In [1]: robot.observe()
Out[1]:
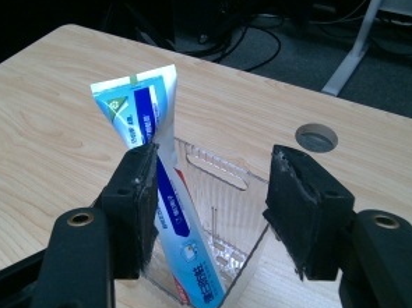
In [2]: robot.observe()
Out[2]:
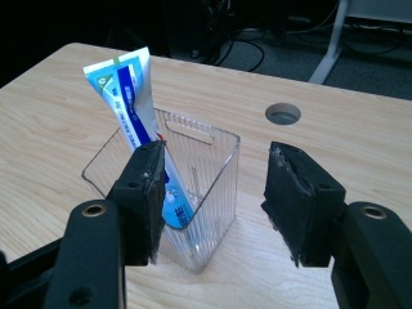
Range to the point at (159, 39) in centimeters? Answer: 162.9 centimeters
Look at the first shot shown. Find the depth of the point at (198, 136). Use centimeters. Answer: 39.1 centimeters
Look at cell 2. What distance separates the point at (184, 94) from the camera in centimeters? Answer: 46.8 centimeters
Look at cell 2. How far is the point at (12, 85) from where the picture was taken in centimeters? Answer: 55.4 centimeters
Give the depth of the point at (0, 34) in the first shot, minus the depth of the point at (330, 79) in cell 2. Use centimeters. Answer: -64.5 centimeters
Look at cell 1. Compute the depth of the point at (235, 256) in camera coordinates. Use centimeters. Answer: 28.8 centimeters
